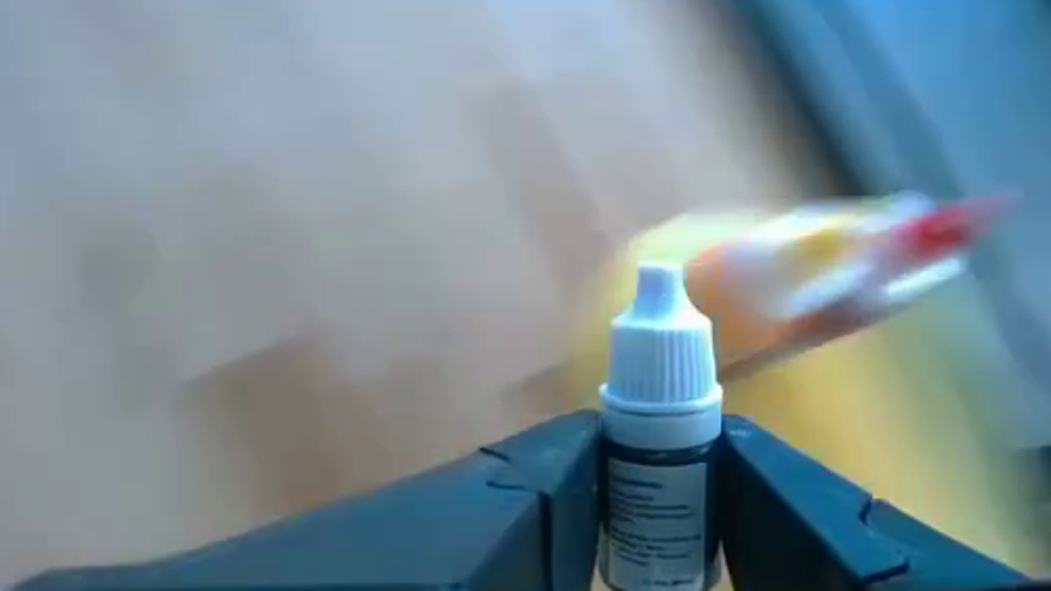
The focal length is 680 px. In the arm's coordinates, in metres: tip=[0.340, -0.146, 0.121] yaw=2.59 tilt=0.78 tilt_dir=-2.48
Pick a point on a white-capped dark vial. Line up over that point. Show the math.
White-capped dark vial: pixel (661, 472)
Spot straight below the gripper: (667, 438)
Error right in the picture ≈ -0.007 m
Error up in the picture ≈ -0.008 m
Picture right, in the arm's axes = (cos(yaw), sin(yaw)) = (cos(2.59), sin(2.59)) = (-0.852, 0.524)
Picture up, in the arm's axes = (-sin(yaw), cos(yaw)) = (-0.524, -0.852)
Move = error right × picture right + error up × picture up = -0.007 × (-0.852, 0.524) + (-0.008) × (-0.524, -0.852) = (0.010, 0.003) m
New position = tip + move = (0.340, -0.146) + (0.010, 0.003) = (0.350, -0.143) m
Length of the move = √(0.010² + 0.003²) = 0.010 m
Lined up already (within 0.02 m)? 0.010 < 0.02, so yes
